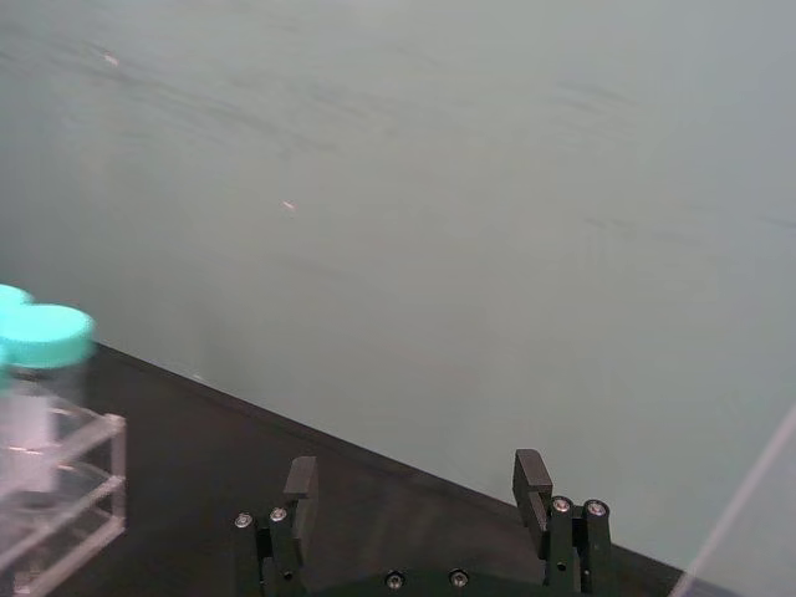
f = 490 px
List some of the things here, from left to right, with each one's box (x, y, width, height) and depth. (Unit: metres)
tube with teal cap: [0, 305, 95, 189]; 0.197 m
clear plastic tube rack: [0, 394, 126, 203]; 0.227 m

